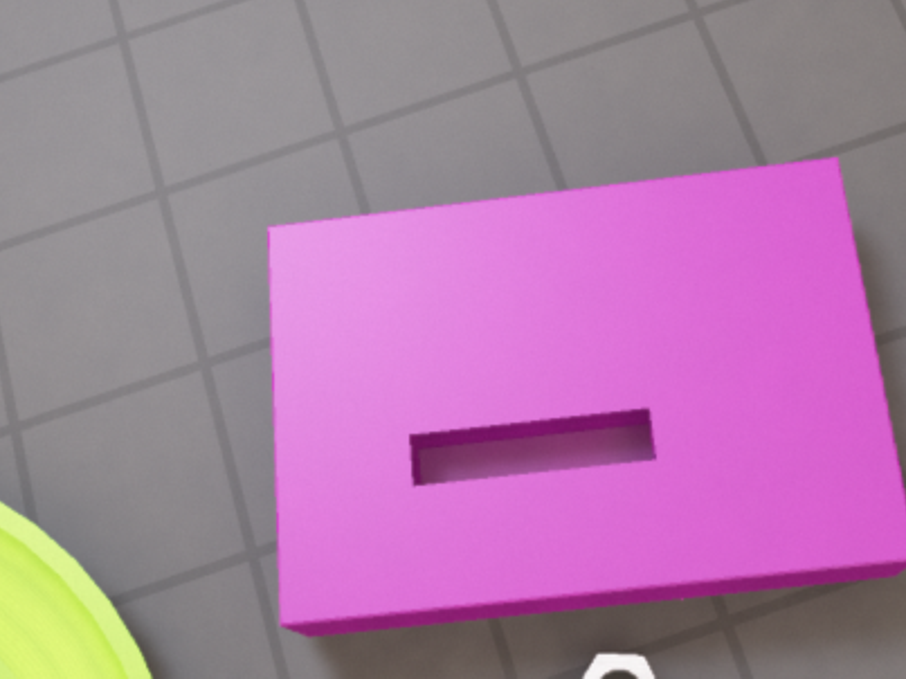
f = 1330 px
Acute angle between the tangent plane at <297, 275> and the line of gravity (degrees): 90
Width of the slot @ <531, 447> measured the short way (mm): 11
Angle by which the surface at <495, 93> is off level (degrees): 0
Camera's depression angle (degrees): 71
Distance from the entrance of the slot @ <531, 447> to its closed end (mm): 14
